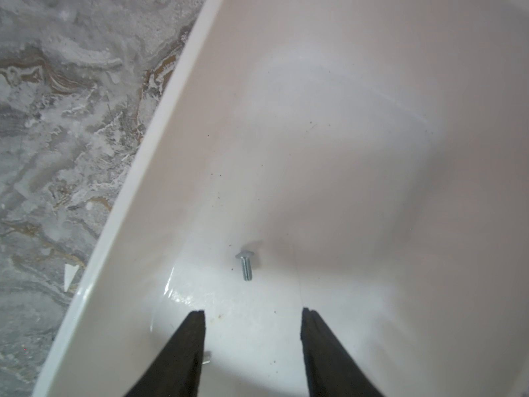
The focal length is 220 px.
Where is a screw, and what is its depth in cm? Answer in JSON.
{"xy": [244, 255], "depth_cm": 14.8}
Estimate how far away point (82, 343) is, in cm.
9.3
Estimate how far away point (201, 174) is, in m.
0.14
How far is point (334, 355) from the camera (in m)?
0.07
